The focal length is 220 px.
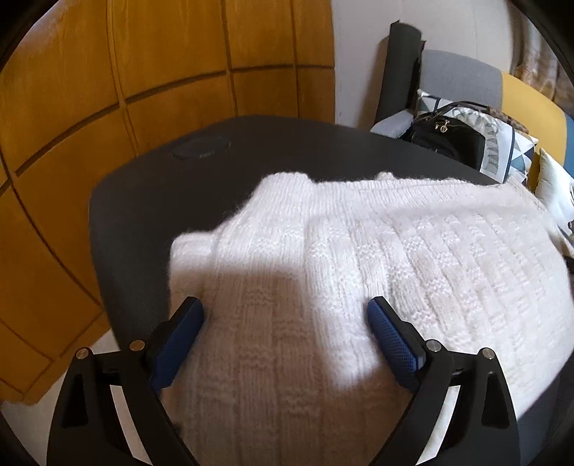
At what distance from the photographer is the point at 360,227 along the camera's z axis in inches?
5.73

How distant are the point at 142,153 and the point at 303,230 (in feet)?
1.928

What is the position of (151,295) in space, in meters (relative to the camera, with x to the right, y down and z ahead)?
(-0.114, 0.049, 0.164)

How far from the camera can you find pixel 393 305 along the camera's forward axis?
0.332ft

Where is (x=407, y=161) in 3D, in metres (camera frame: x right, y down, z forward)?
(0.210, -0.131, 0.312)

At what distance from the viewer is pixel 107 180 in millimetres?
403

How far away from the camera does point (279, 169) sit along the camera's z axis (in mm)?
306

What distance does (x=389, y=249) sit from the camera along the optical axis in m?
0.125

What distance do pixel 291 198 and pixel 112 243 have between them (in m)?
0.233

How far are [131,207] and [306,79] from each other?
3.278 ft

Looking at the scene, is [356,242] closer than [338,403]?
No

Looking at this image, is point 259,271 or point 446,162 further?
point 446,162

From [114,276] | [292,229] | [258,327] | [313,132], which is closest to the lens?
[258,327]

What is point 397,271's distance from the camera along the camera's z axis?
0.372ft

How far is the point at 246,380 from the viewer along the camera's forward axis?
0.083 meters

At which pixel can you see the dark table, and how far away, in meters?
(150,201), 0.283 meters

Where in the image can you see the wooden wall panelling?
[107, 107]

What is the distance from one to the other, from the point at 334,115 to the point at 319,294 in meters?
1.382

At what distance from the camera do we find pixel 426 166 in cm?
30.0
